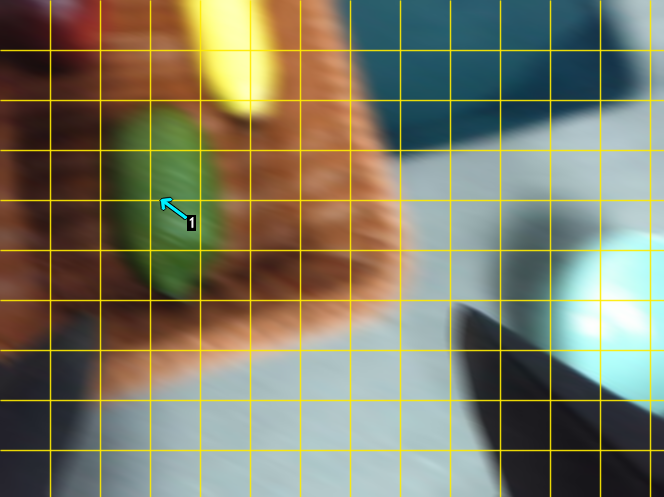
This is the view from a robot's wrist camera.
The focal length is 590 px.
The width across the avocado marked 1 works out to 4.8 cm.
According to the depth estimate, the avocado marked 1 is 25.4 cm from the camera.
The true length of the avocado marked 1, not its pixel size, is 8.8 cm.
